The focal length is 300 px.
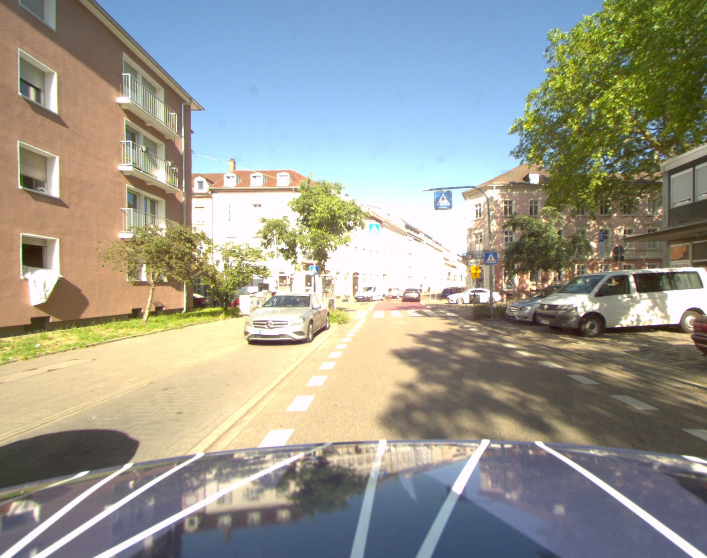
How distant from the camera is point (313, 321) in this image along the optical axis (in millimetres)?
9069

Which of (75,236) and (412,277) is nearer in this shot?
(75,236)

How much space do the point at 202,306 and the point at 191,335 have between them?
1471 centimetres

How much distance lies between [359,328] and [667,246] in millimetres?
15287

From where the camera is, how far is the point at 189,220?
60.4 feet

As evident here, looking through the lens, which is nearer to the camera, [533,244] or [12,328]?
[12,328]

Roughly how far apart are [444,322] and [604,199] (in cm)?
2539

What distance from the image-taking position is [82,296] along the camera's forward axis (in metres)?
12.1

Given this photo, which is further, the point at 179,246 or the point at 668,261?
the point at 668,261

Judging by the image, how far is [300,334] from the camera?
822cm

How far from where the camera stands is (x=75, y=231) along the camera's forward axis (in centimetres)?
1199

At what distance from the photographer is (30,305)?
34.2 ft

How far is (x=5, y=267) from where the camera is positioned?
32.5 feet

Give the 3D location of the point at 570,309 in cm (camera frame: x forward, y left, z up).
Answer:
(826, -638, -90)

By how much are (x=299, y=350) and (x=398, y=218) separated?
2740 inches

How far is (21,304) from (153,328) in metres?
3.33

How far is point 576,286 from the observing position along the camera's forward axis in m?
8.95

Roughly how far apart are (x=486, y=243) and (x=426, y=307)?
14.8 m

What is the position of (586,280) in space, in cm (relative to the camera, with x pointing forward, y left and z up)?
(883, -736, -3)

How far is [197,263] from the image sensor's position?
12636mm

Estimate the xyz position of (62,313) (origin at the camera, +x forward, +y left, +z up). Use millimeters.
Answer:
(11427, 9787, -1212)

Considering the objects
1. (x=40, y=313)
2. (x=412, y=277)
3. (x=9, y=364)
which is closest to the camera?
(x=9, y=364)

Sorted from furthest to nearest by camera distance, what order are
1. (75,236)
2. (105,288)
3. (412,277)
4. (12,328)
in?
(412,277), (105,288), (75,236), (12,328)
